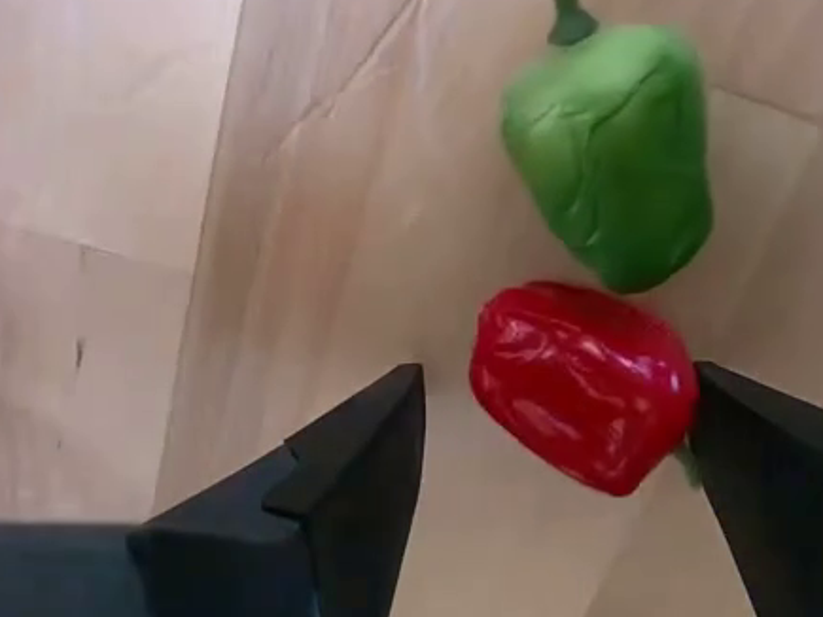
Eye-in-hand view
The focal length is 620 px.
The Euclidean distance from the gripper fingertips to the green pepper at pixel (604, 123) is 2.0 in.
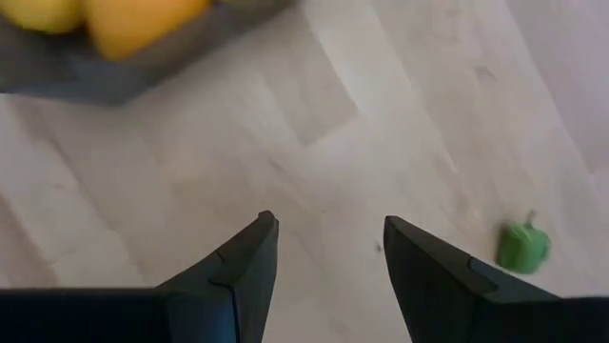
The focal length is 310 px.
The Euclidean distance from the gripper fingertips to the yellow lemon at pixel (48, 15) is 7.6 in.
